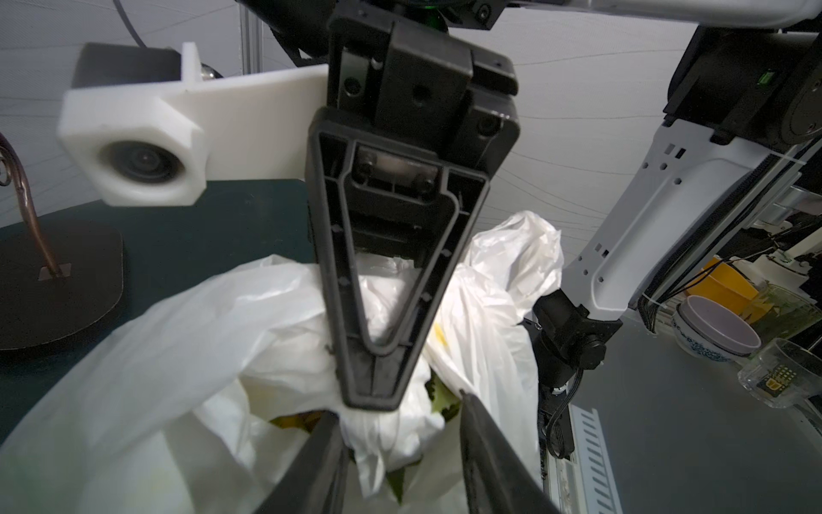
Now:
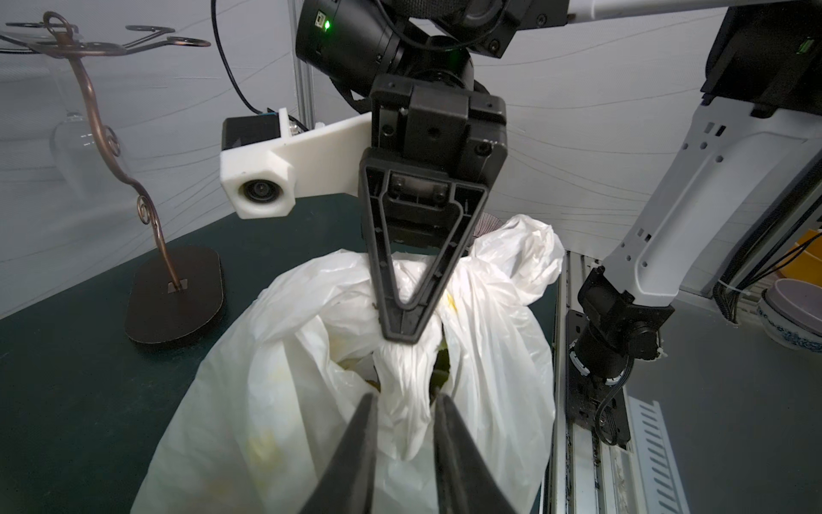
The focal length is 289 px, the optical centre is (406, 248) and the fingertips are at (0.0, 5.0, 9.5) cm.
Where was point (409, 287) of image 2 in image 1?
[383, 316]
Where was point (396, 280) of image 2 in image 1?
[363, 305]
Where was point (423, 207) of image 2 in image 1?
[402, 199]
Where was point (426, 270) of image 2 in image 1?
[406, 290]
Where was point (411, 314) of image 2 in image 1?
[387, 361]
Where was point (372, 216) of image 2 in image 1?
[327, 206]
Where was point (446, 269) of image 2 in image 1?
[438, 289]
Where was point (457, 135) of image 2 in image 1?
[453, 101]
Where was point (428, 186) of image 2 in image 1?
[410, 170]
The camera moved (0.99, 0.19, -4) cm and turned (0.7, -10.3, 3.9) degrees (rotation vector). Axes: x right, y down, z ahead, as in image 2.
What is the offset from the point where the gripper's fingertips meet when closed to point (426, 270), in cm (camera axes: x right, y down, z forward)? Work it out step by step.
Same point in image 1: (406, 290)
Lens distortion: small
With the camera's turn undone = (406, 290) rotated by (-0.7, 10.3, -3.9) degrees = (462, 292)
Shift in x = 462 - 426 = 36 px
Pixels from centre = 462 - 406 = 56 px
Depth = (focal length * move right - pixels from centre * move ahead) / shift = (289 * 0.99 - 56 * (-4)) / 36 = (286.11 - (-224)) / 36 = 510.11 / 36 = 14.2 cm
Right of the camera = (x - centre x) * depth / focal length = (426 - 406) * 14.2 / 289 = 1.0 cm
Down from the camera = (y - centre y) * depth / focal length = (270 - 248) * 14.2 / 289 = 1.1 cm
From the fingertips = (right, down, depth) - fingertips = (1.0, 1.1, 14.2) - (0.0, 5.0, 9.5) = (1.0, -3.9, 4.7) cm
Would the fingertips close on that exact spot? no
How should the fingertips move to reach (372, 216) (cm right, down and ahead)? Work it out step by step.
Same point in image 1: (327, 206)
Lens distortion: small
With the camera's turn undone = (327, 206) rotated by (-0.7, 10.3, -3.9) degrees = (378, 214)
Shift in x = 378 - 372 = 6 px, too small to triangulate
Depth ≈ 14.2 cm
Right of the camera = (x - centre x) * depth / focal length = (372 - 406) * 14.2 / 289 = -1.7 cm
Down from the camera = (y - centre y) * depth / focal length = (216 - 248) * 14.2 / 289 = -1.6 cm
From the fingertips = (right, down, depth) - fingertips = (-1.7, -1.6, 14.2) - (0.0, 5.0, 9.5) = (-1.7, -6.6, 4.7) cm
Would the fingertips close on that exact spot? no
